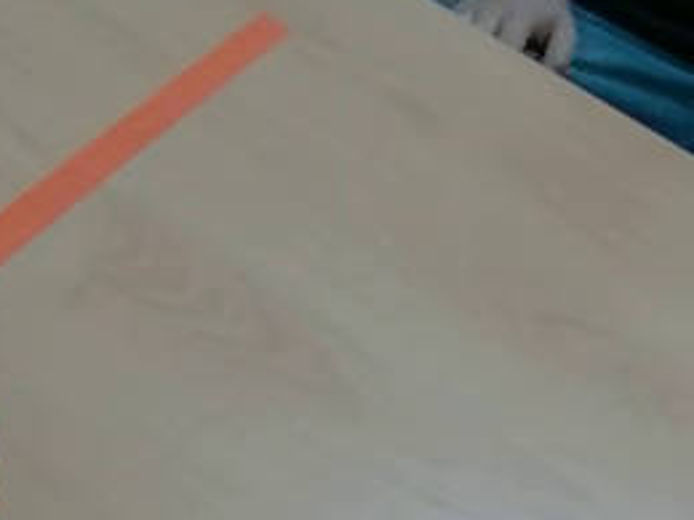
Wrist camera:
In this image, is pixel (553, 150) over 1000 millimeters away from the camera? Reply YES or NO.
NO
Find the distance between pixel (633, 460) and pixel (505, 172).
190 millimeters
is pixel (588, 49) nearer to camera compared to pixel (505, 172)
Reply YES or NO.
NO
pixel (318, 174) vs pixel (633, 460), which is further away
pixel (318, 174)
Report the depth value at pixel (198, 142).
546 millimeters
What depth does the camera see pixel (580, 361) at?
510 millimeters
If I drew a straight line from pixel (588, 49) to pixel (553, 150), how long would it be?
300 millimeters
